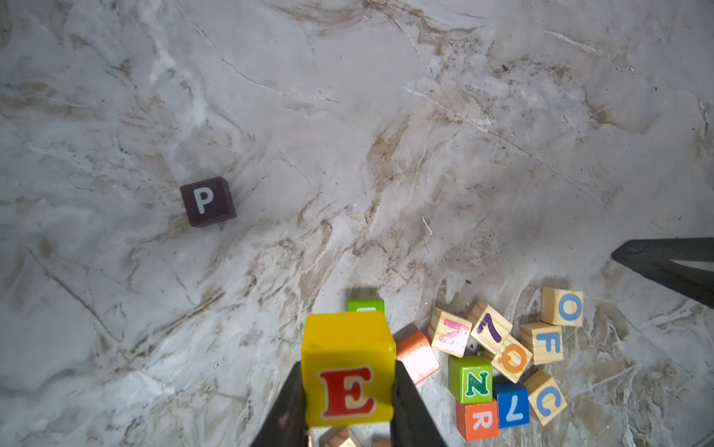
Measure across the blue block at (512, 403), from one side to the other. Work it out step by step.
Actual size ≈ 2.9 cm
Opposite edges: (497, 406), (528, 401)
Size in the image = √((528 − 497)² + (406 − 401)²) = 31 px
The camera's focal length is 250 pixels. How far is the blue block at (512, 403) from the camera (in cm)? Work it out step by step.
Depth = focal length × actual size / size in the image = 250 × 2.9 / 31 = 23.4 cm
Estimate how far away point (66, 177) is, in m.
0.188
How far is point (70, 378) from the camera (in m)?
0.184
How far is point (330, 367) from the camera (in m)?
0.076
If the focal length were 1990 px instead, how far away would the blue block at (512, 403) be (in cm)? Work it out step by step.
Depth = focal length × actual size / size in the image = 1990 × 2.9 / 31 = 186.2 cm
